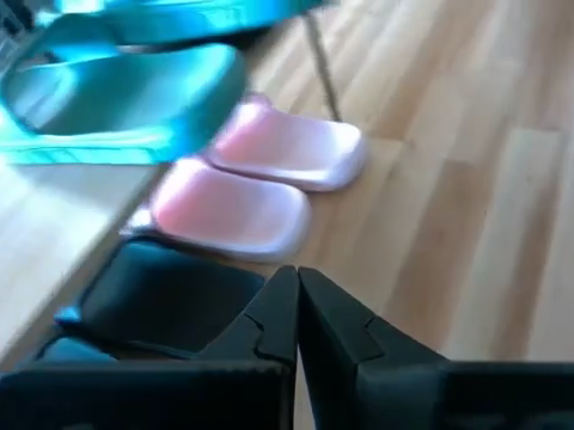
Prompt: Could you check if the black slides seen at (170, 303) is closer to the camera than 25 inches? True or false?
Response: true

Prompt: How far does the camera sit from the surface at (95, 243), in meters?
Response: approximately 0.204 meters

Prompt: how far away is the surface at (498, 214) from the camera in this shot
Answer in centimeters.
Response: approximately 30.6 centimeters

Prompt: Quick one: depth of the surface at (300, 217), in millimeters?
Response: approximately 333 millimeters

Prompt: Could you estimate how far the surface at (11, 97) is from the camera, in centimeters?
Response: approximately 25.1 centimeters

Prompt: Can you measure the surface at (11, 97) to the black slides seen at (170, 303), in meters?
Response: approximately 0.192 meters

